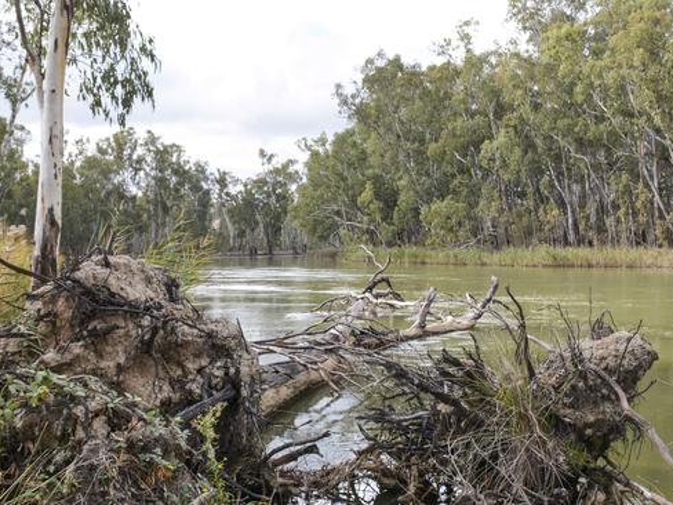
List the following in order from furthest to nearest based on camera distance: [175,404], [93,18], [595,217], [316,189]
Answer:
[316,189] > [595,217] > [93,18] > [175,404]

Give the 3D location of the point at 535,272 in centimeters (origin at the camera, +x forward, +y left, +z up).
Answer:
(2706, -716, -72)

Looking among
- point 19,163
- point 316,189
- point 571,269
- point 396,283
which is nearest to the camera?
point 396,283

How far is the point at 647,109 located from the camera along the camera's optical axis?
2816cm

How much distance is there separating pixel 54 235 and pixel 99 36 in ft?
10.7

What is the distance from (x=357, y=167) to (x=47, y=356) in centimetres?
5140

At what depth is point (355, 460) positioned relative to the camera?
3998 millimetres

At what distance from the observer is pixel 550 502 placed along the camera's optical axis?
3.46 m

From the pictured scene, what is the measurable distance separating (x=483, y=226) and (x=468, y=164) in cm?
380

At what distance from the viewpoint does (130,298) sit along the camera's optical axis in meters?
3.39

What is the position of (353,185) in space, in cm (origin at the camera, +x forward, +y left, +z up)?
(5334, -122, 474)

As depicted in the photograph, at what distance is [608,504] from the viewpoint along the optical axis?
11.3ft

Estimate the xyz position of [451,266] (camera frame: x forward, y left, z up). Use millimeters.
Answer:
(34562, -5285, -665)

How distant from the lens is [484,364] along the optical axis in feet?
12.7

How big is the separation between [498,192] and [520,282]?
71.4ft

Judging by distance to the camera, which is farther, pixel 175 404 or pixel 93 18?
pixel 93 18

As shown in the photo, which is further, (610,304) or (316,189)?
(316,189)

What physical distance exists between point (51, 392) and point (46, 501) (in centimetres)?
44

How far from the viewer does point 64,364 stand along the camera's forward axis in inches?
126

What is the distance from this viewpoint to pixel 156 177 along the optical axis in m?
62.7

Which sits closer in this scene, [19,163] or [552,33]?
[552,33]

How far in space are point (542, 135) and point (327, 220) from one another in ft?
75.0

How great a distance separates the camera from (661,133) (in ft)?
105
